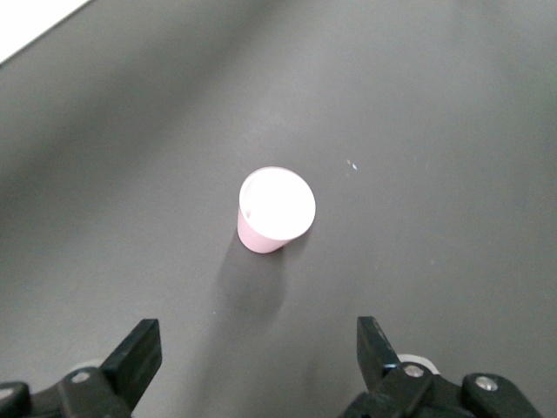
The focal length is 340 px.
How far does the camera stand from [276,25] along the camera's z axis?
0.556m

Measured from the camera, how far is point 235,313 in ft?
1.172

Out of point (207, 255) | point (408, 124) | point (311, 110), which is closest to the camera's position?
point (207, 255)

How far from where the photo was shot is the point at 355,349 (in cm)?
37.7

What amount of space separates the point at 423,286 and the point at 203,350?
0.924 feet

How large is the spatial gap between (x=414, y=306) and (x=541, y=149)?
1.438 feet

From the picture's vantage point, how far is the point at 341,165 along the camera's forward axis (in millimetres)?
476

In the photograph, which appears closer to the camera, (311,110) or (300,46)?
(311,110)

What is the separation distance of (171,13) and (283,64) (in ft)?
0.600

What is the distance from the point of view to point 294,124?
1.578 ft

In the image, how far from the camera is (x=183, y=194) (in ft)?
1.295

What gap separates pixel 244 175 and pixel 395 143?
0.250m

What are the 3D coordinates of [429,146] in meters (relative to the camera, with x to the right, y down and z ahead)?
(0.238, -0.106, 0.538)

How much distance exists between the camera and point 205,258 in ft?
1.223

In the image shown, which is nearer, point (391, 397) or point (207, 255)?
point (391, 397)

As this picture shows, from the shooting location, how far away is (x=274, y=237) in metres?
0.314

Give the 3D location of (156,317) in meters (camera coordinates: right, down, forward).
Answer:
(-0.125, 0.105, 0.336)
